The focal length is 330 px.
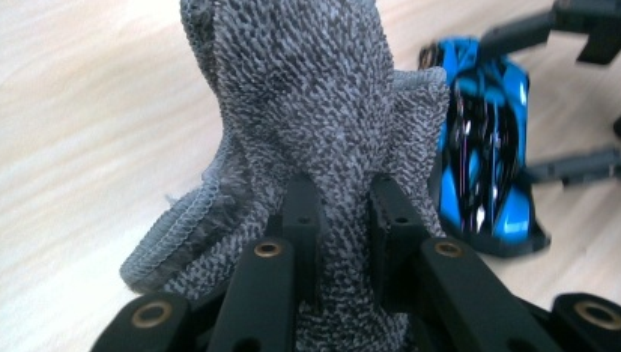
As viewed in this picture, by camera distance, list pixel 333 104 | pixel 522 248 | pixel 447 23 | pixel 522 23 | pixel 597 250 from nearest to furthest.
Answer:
pixel 333 104
pixel 522 248
pixel 522 23
pixel 597 250
pixel 447 23

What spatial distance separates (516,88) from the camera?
0.208 m

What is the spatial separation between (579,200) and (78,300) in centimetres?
30.0

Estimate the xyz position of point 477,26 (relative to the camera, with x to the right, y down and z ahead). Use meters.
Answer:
(0.130, -0.117, 0.254)

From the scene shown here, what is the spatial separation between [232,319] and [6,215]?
170 millimetres

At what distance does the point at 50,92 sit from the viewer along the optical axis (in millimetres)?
175

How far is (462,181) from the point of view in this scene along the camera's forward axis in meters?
0.175

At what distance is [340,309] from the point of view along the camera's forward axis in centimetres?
7.9

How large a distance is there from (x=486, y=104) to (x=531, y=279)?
0.108 meters

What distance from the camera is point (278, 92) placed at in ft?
0.259

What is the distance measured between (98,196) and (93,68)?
7.7cm

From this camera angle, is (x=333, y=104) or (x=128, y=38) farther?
(x=128, y=38)

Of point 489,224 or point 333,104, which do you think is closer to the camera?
point 333,104

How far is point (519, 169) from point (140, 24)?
23.9cm

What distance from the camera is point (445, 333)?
5.7cm

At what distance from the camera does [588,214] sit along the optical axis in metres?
0.217

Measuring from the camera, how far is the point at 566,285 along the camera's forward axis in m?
0.198

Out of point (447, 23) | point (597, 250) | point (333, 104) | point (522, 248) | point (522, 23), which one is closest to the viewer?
point (333, 104)

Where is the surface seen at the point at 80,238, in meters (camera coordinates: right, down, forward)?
(-0.113, 0.031, 0.157)

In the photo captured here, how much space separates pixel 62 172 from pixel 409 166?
17.1cm

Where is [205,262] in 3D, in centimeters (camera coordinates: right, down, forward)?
(-2.7, 2.3, 8.4)

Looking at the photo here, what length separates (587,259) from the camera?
0.206 m

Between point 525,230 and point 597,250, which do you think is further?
point 597,250
